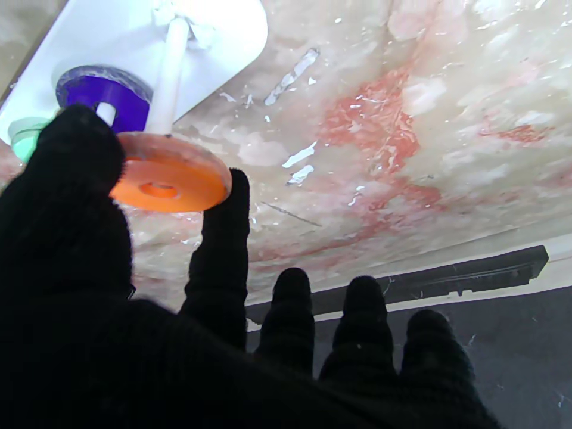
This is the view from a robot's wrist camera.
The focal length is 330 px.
Q: In this photo, does the spot at pixel (x=559, y=203) lie less than 300 millimetres from the point the shot was taken from?
A: no
Q: Along the viewing direction, how far away is the spot at pixel (x=343, y=47) (mm)?
A: 197
Q: Compared with the spot at pixel (x=11, y=72), is the spot at pixel (x=568, y=144) farther from the camera?
A: yes
Q: How far away from the viewer does the spot at pixel (x=236, y=243) sit (mm)?
A: 137
Q: Is the spot at pixel (x=320, y=65) farther from the camera than the spot at pixel (x=105, y=34)?
A: yes
Q: What is the direct line distance between the spot at pixel (x=236, y=243) and the spot at pixel (x=343, y=47) (mm)?
A: 140
Q: Distance of the spot at pixel (x=320, y=65) relative to the spot at pixel (x=568, y=144) (mm)?
A: 257
